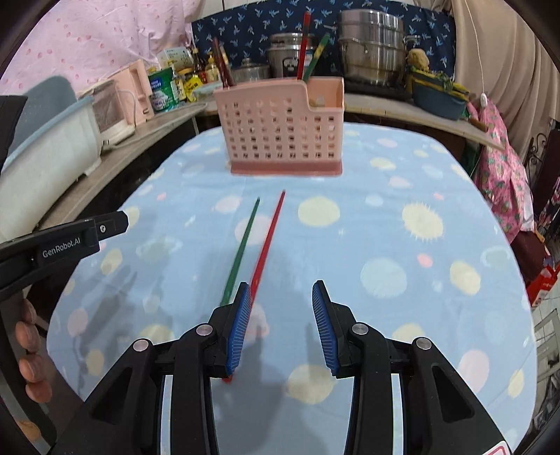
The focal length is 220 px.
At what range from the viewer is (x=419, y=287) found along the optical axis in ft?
0.587

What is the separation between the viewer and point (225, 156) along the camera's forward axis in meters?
0.407

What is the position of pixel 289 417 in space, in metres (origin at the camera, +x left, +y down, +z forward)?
(-0.006, 0.136, 0.119)

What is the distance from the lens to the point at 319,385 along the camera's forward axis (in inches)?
5.34

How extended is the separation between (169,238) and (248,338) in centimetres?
17.3

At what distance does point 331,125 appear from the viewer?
0.264m

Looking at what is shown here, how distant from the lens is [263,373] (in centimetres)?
14.6

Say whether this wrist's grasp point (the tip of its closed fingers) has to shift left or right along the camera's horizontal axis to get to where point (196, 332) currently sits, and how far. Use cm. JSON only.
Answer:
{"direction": "left", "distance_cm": 3.4}

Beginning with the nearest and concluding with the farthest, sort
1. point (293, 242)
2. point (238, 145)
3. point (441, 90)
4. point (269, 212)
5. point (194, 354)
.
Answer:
point (194, 354) < point (293, 242) < point (269, 212) < point (238, 145) < point (441, 90)

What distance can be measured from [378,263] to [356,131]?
376 millimetres

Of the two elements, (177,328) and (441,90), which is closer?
(177,328)

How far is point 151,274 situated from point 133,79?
2.361ft

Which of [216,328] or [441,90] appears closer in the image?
[216,328]

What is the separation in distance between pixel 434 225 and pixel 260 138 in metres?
0.270

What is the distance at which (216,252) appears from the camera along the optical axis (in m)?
0.237

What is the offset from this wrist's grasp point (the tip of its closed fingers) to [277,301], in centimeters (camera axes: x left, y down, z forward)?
(0.5, 2.4, 6.2)

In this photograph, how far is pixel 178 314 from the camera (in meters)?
0.188

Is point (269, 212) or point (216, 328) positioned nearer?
point (216, 328)

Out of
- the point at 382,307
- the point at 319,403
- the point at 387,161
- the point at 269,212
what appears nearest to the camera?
the point at 319,403

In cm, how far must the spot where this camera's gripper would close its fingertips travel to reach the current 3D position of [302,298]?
6.7

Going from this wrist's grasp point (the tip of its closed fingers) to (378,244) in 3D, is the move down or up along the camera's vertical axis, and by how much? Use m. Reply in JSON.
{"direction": "up", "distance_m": 0.027}

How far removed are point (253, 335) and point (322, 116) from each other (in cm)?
26.9

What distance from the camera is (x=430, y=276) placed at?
0.184m

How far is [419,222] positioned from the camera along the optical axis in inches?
9.27

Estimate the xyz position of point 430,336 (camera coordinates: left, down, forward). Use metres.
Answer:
(-0.132, 0.090, 0.143)

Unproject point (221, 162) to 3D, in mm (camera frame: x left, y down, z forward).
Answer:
(116, -140, 390)
